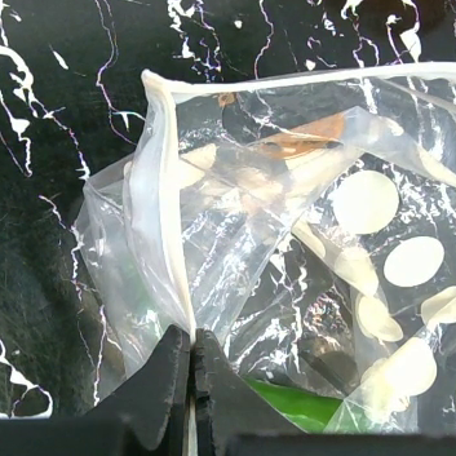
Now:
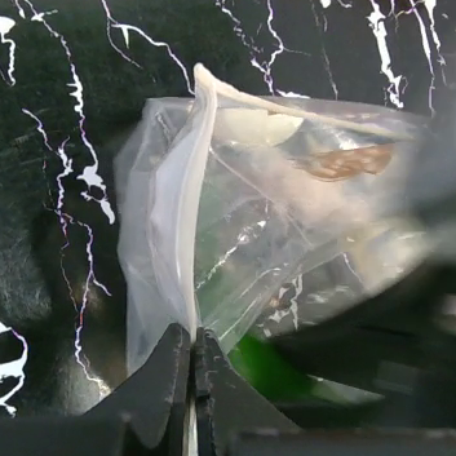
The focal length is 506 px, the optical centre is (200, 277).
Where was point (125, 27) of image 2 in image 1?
[125, 113]
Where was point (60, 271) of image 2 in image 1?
[77, 333]
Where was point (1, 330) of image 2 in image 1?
[29, 387]
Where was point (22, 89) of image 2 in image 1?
[38, 179]
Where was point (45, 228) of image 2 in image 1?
[63, 296]
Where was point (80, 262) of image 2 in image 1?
[95, 324]
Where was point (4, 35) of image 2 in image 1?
[21, 134]
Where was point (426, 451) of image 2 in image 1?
on the gripper
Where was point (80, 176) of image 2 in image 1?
[91, 248]
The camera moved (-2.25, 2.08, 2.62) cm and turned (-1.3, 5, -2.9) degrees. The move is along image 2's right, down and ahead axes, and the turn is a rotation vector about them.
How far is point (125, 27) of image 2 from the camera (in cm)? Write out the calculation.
In image 1: (125, 113)
Lens distortion: small
Corrected for the turn = (125, 113) rotated by (1.3, -5, 2.9) degrees = (87, 93)
Parallax in y = 93 − 27 = 66 px
Pixels from centre = 93 − 277 = -184 px
Depth = (focal length × move down − pixels from centre × move ahead) ÷ parallax = (506 × 2.08 − (-184) × 2.62) ÷ 66 = (1052.48 − (-482.08)) ÷ 66 = 1534.56 ÷ 66 = 23.3 cm
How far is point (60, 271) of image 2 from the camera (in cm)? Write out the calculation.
In image 1: (77, 333)
Lens distortion: small
Corrected for the turn = (77, 333) rotated by (1.3, -5, 2.9) degrees = (27, 315)
Parallax in y = 315 − 271 = 44 px
Pixels from centre = 315 − 277 = 38 px
Depth = (focal length × move down − pixels from centre × move ahead) ÷ parallax = (506 × 2.08 − 38 × 2.62) ÷ 44 = (1052.48 − 99.56) ÷ 44 = 952.92 ÷ 44 = 21.7 cm
